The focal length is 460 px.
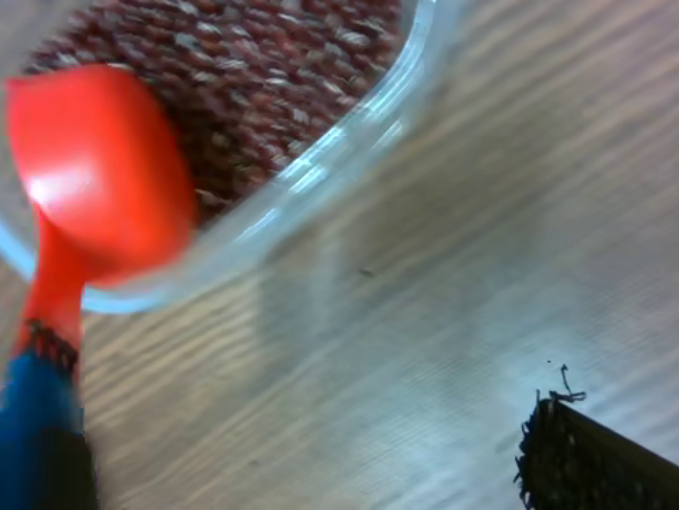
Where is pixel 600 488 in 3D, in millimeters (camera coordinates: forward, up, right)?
(79, -39, 43)

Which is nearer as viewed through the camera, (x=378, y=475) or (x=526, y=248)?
(x=526, y=248)

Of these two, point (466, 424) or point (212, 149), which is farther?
point (466, 424)

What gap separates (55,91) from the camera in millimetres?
129

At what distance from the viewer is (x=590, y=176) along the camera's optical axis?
19.1 centimetres

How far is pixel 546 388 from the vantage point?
215 mm

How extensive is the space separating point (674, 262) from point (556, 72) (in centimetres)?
9.2

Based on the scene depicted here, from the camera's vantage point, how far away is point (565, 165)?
0.624ft

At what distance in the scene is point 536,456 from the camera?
0.318ft

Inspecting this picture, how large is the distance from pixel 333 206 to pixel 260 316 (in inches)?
2.50

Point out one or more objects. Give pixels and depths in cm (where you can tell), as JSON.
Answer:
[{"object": "clear tub", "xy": [326, 172]}, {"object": "red scoop", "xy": [99, 177], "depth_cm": 12.9}]

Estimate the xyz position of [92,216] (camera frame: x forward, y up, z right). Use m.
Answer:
(0.130, 0.011, -0.073)

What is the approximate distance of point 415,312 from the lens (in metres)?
0.211

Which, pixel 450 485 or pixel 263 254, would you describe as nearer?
pixel 263 254

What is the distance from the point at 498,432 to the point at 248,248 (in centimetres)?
14.7

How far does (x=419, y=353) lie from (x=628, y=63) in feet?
0.468

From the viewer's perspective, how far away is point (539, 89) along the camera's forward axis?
184mm

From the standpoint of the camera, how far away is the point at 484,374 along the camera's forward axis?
216mm
